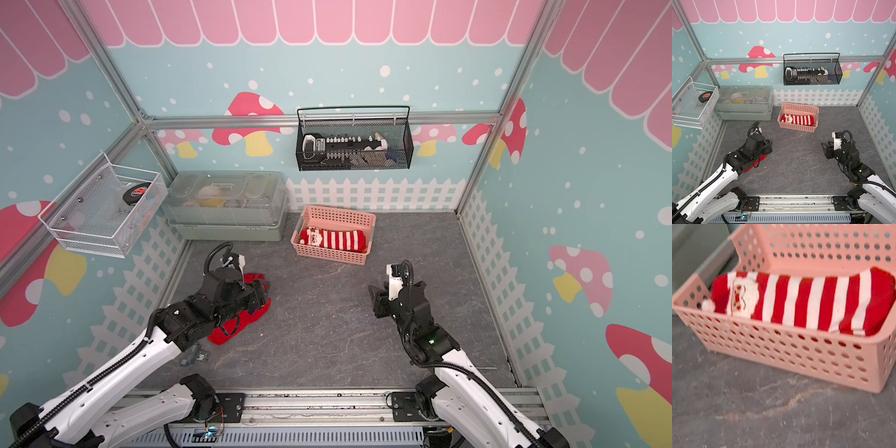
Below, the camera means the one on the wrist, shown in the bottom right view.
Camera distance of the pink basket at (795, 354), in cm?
34.8 cm
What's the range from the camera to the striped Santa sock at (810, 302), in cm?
39.1 cm
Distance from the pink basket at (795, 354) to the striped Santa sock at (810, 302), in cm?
7.4 cm
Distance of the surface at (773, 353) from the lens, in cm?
37.2 cm
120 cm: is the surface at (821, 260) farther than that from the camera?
No
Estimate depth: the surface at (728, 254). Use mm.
503 mm
